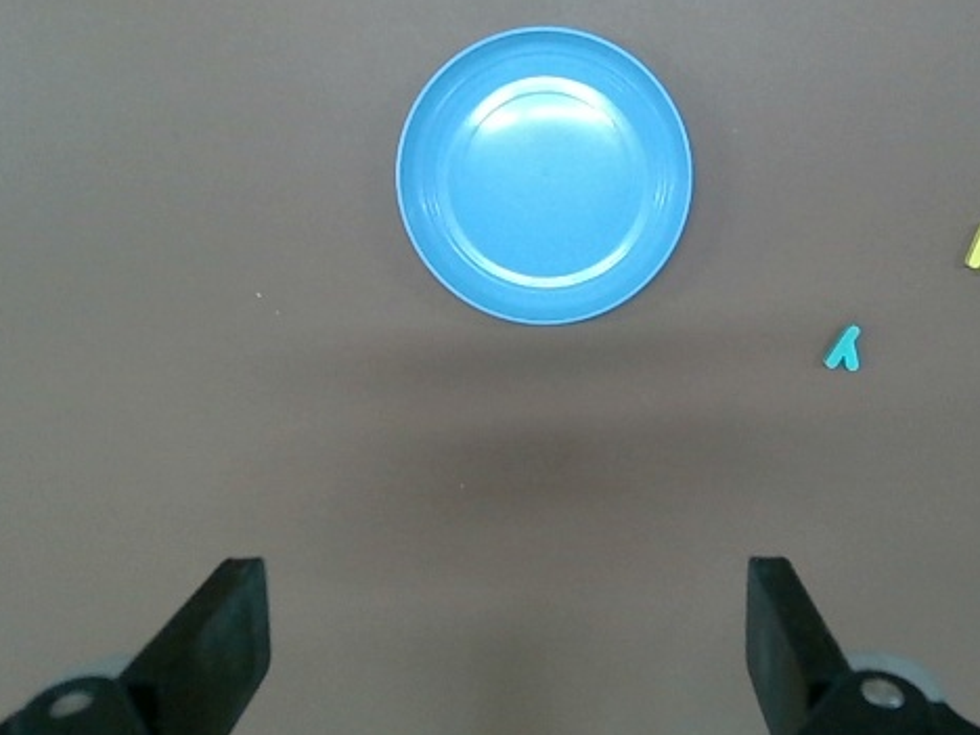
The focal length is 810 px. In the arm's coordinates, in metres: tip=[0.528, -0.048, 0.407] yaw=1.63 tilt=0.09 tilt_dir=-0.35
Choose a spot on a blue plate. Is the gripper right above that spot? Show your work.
Blue plate: at (449, 250)
Spot straight below the gripper: (567, 259)
Error right in the image ≈ -0.082 m
Error up in the image ≈ 0.009 m
Image right, in the arm's axes = (cos(yaw), sin(yaw)) = (cos(1.63), sin(1.63)) = (-0.059, 0.998)
Image up, in the arm's axes = (-sin(yaw), cos(yaw)) = (-0.998, -0.059)
Move = error right × image right + error up × image up = -0.082 × (-0.059, 0.998) + 0.009 × (-0.998, -0.059) = (-0.004, -0.082) m
Target = tip + move = (0.528, -0.048) + (-0.004, -0.082) = (0.524, -0.130) m
Distance to move = √((-0.004)² + (-0.082)²) = 0.082 m
Lined up (within 0.02 m)? 0.082 ≥ 0.02, so no
